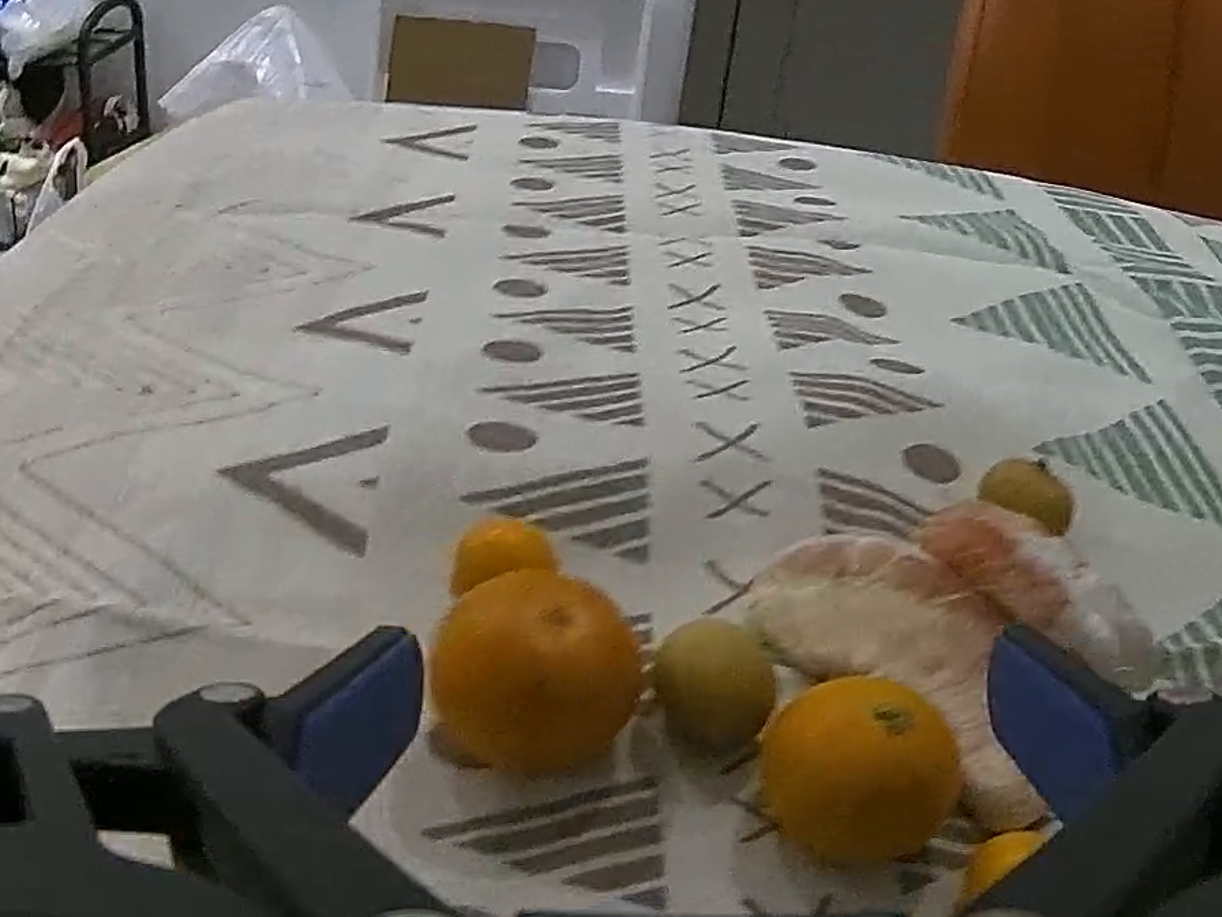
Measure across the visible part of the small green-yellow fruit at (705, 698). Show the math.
Actual span ≈ 2.8 cm
Edges: (682, 745), (741, 627)
Span in pixels = √((741 − 682)² + (745 − 627)²) = 132 px
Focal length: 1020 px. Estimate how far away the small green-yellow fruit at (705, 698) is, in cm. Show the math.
Distance = focal length × actual span ÷ span in pixels = 1020 × 2.8 ÷ 132 = 21.6 cm
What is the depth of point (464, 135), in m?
0.456
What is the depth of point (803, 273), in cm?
37.3
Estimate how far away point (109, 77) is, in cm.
150.3
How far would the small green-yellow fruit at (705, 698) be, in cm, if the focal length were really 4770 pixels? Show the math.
Distance = focal length × actual span ÷ span in pixels = 4770 × 2.8 ÷ 132 = 101.2 cm
